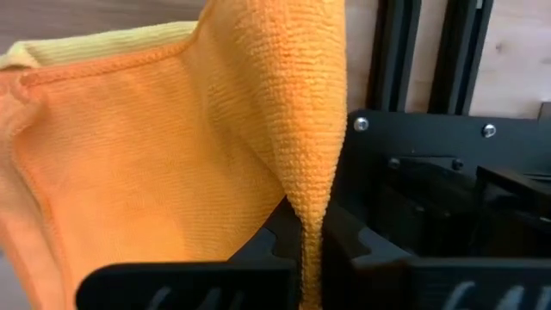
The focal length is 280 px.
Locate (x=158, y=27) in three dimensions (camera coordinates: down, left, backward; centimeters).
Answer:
(-7.2, 6.7, -15.5)

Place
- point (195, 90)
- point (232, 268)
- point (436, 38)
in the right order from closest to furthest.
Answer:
1. point (232, 268)
2. point (195, 90)
3. point (436, 38)

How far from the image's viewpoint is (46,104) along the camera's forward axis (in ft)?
0.500

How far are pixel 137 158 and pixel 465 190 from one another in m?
0.181

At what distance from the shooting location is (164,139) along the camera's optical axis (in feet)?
0.541

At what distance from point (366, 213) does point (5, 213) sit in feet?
0.724

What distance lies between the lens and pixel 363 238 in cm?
6.8

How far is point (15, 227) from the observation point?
0.164 m

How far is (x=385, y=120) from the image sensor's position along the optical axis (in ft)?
0.613

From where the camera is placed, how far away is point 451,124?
7.63 inches

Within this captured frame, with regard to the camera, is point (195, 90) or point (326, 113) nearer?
point (326, 113)

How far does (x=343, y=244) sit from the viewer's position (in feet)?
0.210

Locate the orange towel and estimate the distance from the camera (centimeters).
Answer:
[314,202], 8.6 centimeters

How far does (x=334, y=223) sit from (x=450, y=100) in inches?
6.67

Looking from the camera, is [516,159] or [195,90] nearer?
[195,90]

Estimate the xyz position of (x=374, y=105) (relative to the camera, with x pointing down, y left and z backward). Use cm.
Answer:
(-3.5, -6.7, -19.4)

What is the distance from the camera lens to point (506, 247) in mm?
90

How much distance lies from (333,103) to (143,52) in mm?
119
